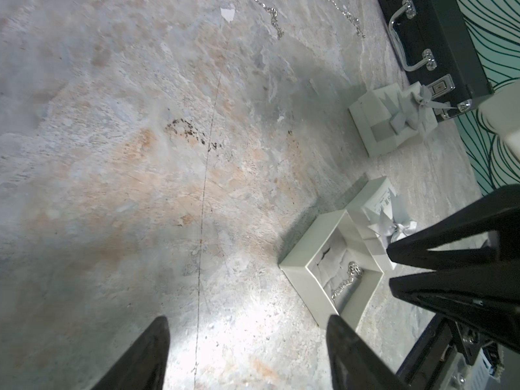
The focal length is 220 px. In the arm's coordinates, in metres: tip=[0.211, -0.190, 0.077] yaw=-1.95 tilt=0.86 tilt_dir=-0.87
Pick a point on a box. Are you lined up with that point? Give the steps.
Box: at (334, 222)
Going straight down, the gripper lands at: (199, 300)
Gap right in the image ~ 0.116 m
Gap up in the image ~ 0.057 m
Image right, in the arm's axes = (cos(yaw), sin(yaw)) = (cos(-1.95), sin(-1.95)) = (-0.370, -0.929)
Image up, in the arm's axes = (-sin(yaw), cos(yaw)) = (0.929, -0.370)
Move = gap right * image right + gap up * image up = 0.116 * (-0.370, -0.929) + 0.057 * (0.929, -0.370) = (0.010, -0.129) m
Goal = tip + move = (0.211, -0.190) + (0.010, -0.129) = (0.221, -0.319) m
Length of the move = sqrt(0.010**2 + (-0.129)**2) = 0.129 m
Lined up (within 0.02 m)? 0.129 >= 0.02, so no
